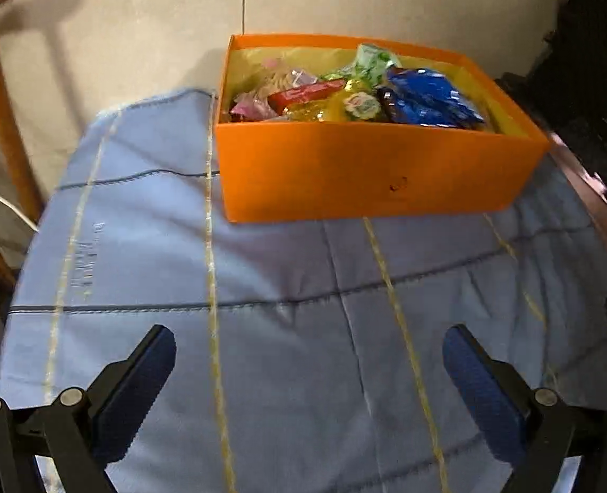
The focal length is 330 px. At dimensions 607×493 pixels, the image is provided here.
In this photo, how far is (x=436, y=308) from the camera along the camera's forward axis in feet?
0.885

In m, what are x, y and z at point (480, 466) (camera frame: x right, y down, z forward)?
(0.142, 0.179, 0.191)

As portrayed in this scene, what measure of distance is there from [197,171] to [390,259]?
0.731 feet

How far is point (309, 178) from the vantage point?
0.242 metres

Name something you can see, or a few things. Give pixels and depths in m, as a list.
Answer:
- blue packet (429, 98): 0.287 m
- orange box (366, 168): 0.239 m
- red bar (307, 92): 0.301 m
- green packet (372, 60): 0.345 m
- blue quilted cloth (303, 312): 0.260 m

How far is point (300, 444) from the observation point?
0.661ft

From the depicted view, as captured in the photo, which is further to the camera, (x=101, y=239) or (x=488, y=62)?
(x=488, y=62)

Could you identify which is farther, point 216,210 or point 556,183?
point 556,183

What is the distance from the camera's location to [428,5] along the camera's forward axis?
12.95 inches

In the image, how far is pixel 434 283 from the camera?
285mm

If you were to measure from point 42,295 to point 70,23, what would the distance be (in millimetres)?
355

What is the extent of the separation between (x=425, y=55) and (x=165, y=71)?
356 mm

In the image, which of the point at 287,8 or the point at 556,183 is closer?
the point at 287,8

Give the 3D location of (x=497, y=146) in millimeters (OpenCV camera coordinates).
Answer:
(162, -82, 229)

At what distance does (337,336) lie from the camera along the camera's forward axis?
0.251 metres

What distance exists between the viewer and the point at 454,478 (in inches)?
7.32

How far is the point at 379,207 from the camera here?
11.15 inches

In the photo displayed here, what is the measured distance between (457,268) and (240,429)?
241mm
